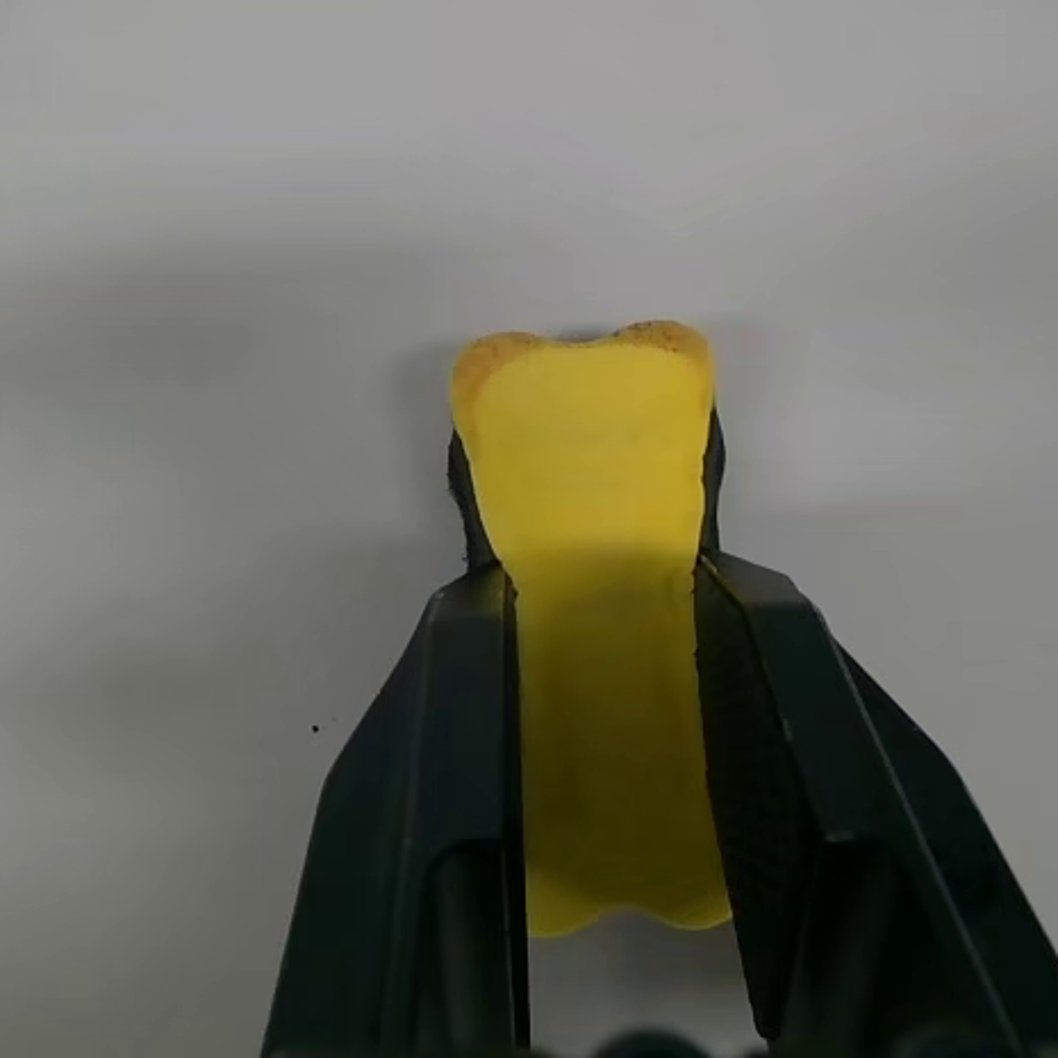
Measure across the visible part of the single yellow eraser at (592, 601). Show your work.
Actual size ≈ 6.0 cm
Edges: (581, 339), (607, 911)
Size in pixels = √((607 - 581)² + (911 - 339)²) = 573 px
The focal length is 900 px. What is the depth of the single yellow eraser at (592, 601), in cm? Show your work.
Distance from the camera = focal length × actual size / size in pixels = 900 × 6.0 / 573 = 9.4 cm
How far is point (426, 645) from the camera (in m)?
0.075
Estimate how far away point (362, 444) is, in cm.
11.4
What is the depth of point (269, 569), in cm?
10.9
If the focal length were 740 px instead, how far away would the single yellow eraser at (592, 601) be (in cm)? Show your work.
Distance from the camera = focal length × actual size / size in pixels = 740 × 6.0 / 573 = 7.7 cm
